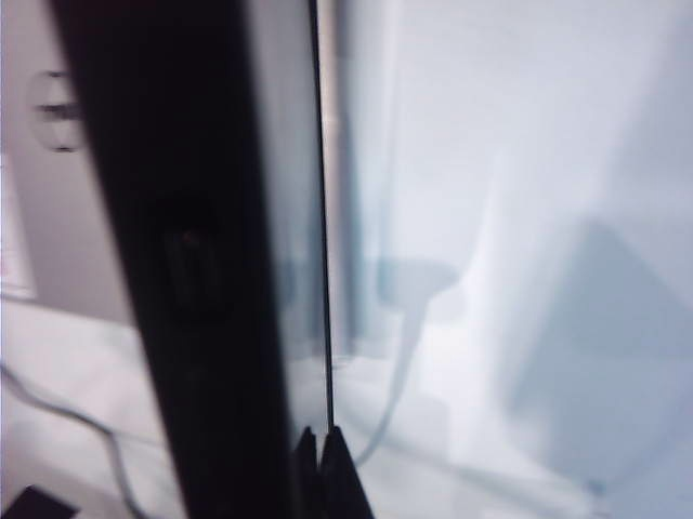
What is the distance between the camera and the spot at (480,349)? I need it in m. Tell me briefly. The distance from the camera to the spot at (480,349) is 0.191 m.
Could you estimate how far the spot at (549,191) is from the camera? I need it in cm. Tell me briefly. Along the camera's viewing axis, the spot at (549,191) is 16.4 cm out.
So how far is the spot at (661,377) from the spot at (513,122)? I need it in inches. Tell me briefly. Between the spot at (661,377) and the spot at (513,122), the distance is 3.8 in.
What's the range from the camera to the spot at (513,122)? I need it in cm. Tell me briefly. The depth of the spot at (513,122) is 16.4 cm.
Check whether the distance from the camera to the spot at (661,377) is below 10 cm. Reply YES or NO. NO
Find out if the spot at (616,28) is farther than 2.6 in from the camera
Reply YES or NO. YES
